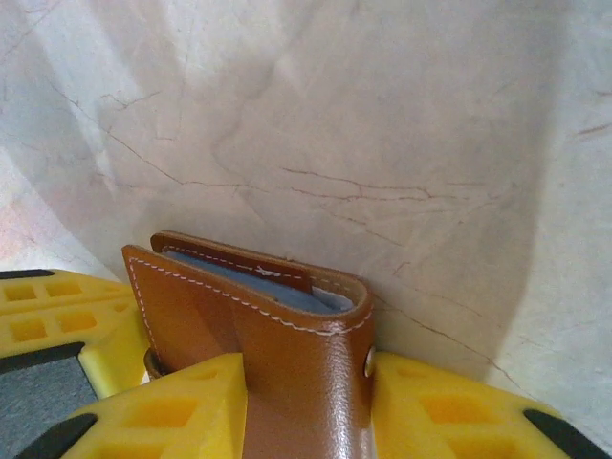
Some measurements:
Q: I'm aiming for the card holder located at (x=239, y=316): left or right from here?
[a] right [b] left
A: b
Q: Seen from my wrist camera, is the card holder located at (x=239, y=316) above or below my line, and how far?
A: 19 mm up.
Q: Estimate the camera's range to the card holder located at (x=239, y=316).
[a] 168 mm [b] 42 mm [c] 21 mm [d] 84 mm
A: d
